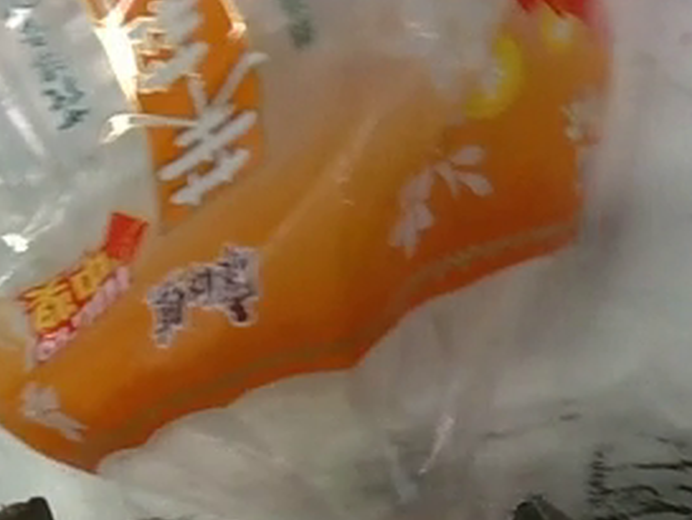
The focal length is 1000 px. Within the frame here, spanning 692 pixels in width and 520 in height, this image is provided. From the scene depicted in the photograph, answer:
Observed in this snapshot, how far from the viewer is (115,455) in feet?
0.485

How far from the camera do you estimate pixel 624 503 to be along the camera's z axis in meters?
0.160

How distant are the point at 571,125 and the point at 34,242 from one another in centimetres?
7.7

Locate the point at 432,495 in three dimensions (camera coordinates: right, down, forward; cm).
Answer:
(1.5, 4.2, 17.3)

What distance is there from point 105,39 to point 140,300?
0.036 metres

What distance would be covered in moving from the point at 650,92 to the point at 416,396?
6.2cm

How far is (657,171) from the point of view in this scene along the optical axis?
0.156m

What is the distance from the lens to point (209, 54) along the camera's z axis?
0.443ft

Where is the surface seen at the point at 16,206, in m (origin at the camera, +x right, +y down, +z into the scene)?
(-0.047, -0.007, 0.144)

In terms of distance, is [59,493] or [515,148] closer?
[515,148]

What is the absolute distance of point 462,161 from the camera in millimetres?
131

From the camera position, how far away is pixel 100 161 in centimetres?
13.9

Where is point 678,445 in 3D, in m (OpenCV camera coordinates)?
(0.053, 0.029, 0.156)

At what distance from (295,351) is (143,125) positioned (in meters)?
0.037

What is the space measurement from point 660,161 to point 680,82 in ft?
0.038

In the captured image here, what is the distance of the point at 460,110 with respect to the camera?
5.08 inches

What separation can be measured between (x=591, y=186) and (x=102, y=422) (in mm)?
84

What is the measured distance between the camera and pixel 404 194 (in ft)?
0.426

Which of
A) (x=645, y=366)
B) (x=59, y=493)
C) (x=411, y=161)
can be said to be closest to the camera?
(x=411, y=161)

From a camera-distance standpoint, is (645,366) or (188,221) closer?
(188,221)

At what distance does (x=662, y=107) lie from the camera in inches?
6.13

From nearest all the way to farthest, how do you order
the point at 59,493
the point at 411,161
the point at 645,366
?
the point at 411,161 < the point at 645,366 < the point at 59,493
